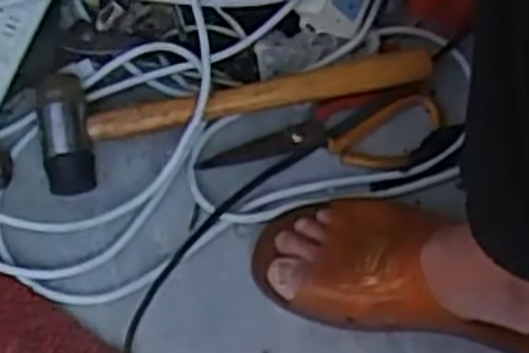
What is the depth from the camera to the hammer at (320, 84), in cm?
74.4
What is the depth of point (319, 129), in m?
0.73
